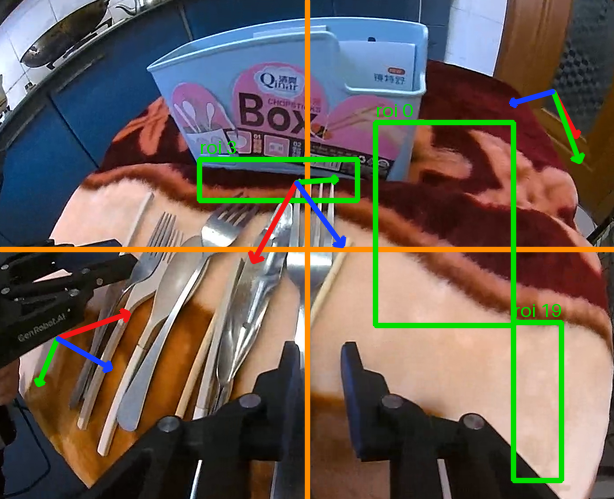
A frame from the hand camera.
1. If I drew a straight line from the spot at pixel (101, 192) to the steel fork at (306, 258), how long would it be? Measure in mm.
About 266 mm
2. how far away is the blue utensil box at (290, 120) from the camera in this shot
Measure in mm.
About 162 mm
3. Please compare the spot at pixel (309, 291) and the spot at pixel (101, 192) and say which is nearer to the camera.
The spot at pixel (309, 291)
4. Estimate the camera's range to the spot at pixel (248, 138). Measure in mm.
About 183 mm
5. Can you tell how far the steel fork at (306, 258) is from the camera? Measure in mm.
About 153 mm
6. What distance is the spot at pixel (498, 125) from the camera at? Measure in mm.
About 217 mm
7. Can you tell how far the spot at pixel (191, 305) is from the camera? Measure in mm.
About 152 mm
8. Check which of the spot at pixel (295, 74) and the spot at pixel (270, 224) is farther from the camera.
The spot at pixel (270, 224)
